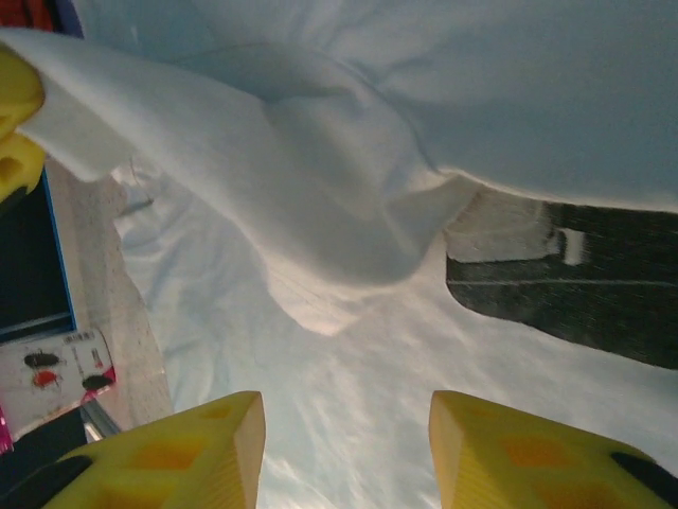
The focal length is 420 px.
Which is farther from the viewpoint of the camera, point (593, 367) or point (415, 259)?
point (415, 259)

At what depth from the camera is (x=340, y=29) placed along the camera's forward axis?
0.448 feet

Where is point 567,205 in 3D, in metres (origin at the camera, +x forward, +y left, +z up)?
(0.101, -0.055, 0.013)

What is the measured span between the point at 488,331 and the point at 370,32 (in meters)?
0.099

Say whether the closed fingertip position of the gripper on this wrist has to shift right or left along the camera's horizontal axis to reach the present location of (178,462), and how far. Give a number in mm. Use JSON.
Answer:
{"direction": "left", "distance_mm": 30}

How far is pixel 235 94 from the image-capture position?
0.441ft

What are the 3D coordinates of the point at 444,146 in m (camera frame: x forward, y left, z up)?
(0.119, -0.030, 0.032)

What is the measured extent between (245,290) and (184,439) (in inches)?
5.62

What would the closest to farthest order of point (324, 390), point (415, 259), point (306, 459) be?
point (415, 259)
point (324, 390)
point (306, 459)

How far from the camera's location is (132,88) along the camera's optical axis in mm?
120

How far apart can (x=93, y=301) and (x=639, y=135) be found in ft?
1.501

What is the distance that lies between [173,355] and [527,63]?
0.925 ft

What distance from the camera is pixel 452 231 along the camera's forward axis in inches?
4.87

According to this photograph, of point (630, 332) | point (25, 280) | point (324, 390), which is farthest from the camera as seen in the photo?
point (25, 280)

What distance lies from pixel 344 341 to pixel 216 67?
136 mm

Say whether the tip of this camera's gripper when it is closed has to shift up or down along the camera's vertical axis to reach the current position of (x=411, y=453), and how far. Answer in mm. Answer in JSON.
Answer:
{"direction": "down", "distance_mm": 38}

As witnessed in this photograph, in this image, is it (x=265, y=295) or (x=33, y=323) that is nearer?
(x=265, y=295)

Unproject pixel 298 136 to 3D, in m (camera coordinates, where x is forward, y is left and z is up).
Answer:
(0.141, 0.014, 0.042)

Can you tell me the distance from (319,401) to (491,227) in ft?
0.378

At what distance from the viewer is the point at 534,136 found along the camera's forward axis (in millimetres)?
102

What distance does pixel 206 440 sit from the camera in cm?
7.0

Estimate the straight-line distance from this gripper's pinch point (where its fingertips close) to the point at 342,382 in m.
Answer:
0.082

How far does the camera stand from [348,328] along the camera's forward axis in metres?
0.163

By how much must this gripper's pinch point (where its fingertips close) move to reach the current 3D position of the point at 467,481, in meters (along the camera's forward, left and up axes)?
(-0.025, -0.020, -0.002)

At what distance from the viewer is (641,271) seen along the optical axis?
0.093m

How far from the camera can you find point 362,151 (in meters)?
0.132

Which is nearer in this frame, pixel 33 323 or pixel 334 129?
pixel 334 129
